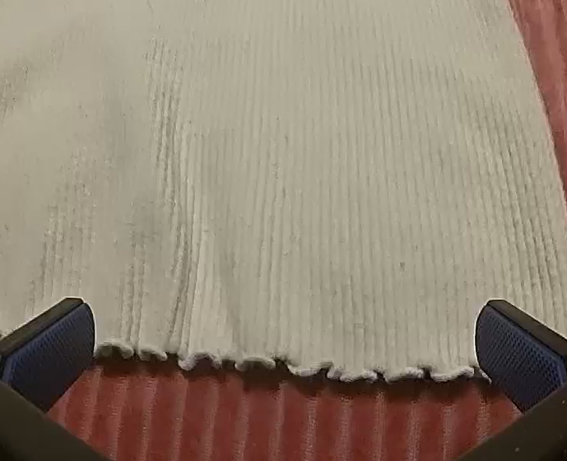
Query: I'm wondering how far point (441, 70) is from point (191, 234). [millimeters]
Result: 126 mm
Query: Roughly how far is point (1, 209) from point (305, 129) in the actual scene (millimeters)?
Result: 143 mm
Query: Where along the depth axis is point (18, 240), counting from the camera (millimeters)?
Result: 254 mm
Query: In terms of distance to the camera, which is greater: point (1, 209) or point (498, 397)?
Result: point (1, 209)
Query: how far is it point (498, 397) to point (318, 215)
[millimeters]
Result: 97 mm
